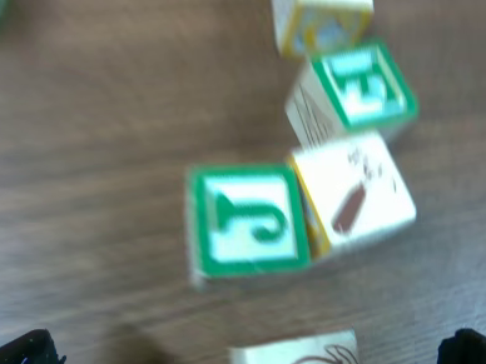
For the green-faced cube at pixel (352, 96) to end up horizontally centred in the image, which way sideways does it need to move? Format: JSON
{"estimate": "left"}
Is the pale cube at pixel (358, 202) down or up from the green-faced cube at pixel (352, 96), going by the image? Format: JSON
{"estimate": "down"}
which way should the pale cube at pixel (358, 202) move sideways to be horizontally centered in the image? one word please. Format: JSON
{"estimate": "left"}
